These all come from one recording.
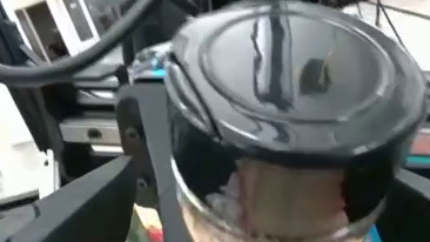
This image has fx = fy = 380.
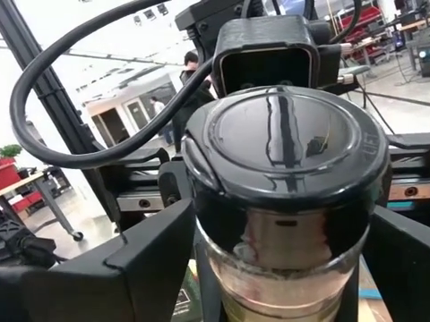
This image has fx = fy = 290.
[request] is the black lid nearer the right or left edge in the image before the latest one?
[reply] right
